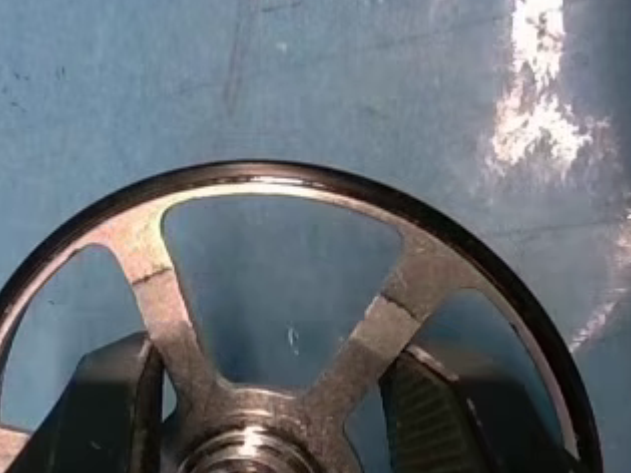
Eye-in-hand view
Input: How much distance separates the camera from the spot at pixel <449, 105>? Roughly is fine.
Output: 6 inches
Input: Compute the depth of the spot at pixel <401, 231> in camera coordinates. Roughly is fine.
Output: 4 inches
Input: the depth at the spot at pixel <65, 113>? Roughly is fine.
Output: 7 inches
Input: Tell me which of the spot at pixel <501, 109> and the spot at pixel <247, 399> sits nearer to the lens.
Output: the spot at pixel <247, 399>
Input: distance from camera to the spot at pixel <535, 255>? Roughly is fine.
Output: 6 inches
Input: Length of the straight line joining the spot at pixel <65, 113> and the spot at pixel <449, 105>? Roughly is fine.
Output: 3 inches
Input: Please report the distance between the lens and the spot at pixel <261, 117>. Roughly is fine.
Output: 6 inches
